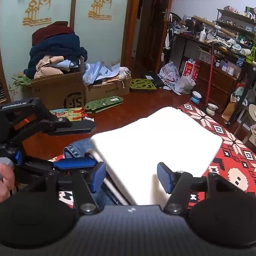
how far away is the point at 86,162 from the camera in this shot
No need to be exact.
It's roughly 19cm from the lens.
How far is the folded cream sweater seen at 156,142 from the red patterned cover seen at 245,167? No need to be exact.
29cm
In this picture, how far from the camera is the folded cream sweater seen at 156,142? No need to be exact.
Depth: 22cm.
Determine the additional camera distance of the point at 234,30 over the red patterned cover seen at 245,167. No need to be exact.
Roughly 82cm farther from the camera.
